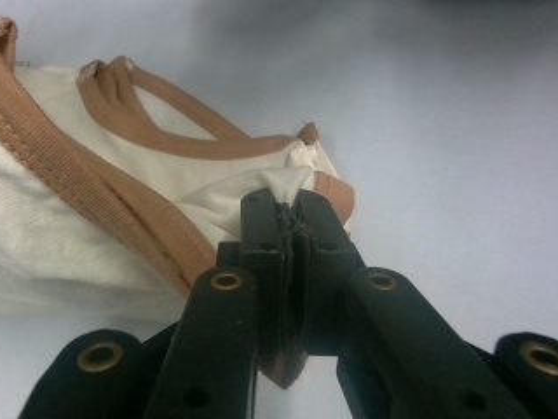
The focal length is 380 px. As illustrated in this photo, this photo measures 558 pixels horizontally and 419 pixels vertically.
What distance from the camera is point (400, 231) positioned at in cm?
16.9

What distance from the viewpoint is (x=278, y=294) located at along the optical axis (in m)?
0.08

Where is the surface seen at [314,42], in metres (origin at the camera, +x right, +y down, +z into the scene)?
(0.020, -0.094, 0.217)

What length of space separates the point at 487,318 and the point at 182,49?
207 mm

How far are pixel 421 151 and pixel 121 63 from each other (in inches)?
6.76

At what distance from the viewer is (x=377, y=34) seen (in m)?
0.22

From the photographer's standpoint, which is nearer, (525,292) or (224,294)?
(224,294)

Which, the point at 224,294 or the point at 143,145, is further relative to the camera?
the point at 143,145

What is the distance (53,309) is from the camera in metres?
0.16

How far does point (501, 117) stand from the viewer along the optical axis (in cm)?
19.0

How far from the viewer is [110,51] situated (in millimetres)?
224

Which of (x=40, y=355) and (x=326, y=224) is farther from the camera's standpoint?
(x=40, y=355)

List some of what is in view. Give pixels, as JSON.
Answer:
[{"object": "tan binding", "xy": [86, 187]}]

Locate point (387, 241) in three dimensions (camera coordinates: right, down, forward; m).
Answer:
(0.046, 0.014, 0.168)

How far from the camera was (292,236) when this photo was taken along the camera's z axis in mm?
91

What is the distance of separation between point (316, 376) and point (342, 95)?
136 millimetres

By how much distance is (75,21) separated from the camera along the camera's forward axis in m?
0.24

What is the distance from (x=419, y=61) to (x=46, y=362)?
0.23 m
